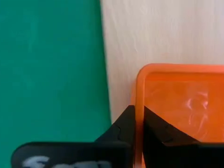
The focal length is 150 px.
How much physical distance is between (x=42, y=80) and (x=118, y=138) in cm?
13.4

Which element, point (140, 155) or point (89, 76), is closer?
point (140, 155)

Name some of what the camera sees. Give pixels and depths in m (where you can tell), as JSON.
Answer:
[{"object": "light wooden shelf", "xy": [167, 32]}, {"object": "green mat", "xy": [36, 70], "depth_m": 0.165}, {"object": "red basket", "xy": [204, 107], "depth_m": 0.161}]

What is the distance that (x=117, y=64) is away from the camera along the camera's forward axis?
6.57 inches

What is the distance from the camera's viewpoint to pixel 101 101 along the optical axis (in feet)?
0.590

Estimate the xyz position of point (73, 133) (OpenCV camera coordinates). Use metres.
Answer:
(-0.045, 0.058, 0.179)

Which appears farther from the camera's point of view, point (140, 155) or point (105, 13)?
point (105, 13)

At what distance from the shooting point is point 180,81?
0.158m

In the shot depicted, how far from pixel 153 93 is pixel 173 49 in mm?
55

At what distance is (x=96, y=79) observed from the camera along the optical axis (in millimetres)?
176

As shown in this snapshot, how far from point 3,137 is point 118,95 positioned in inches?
5.20

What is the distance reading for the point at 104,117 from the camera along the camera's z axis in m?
0.183

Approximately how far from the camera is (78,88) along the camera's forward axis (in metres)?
0.174

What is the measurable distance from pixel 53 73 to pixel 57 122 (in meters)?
0.055

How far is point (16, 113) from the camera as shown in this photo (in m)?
0.167

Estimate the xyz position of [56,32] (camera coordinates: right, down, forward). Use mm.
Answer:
(-58, -55, 164)

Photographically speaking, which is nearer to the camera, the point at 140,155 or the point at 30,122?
the point at 140,155

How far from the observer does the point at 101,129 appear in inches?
7.24
